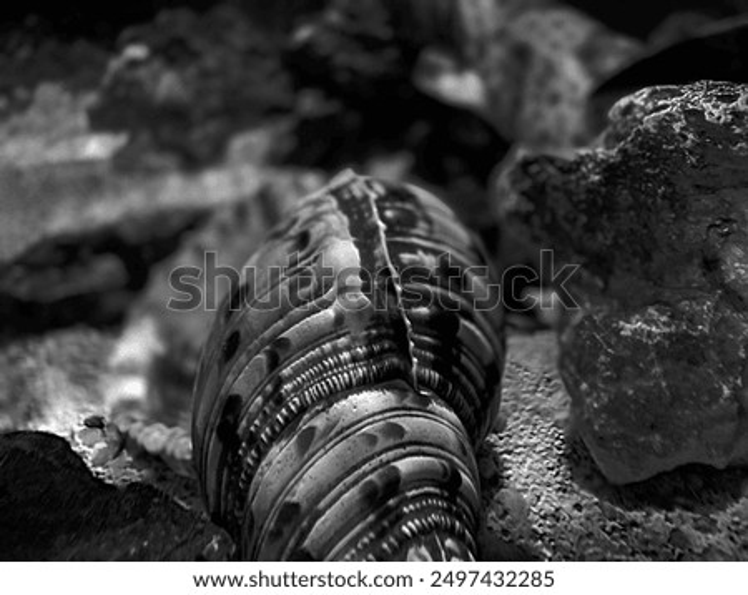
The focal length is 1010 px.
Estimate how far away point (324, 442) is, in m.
0.09
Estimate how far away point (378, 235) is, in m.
0.10
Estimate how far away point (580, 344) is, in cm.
10.8
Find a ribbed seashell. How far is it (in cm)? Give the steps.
Location: (353, 381)
Edges: (313, 557), (396, 185)
Size in the image = √((396 − 313)² + (557 − 185)²) = 381 px
Physical size ≈ 3.7 cm
Distance = focal length × physical size / size in the image = 1010 × 3.7 / 381 = 9.8 cm
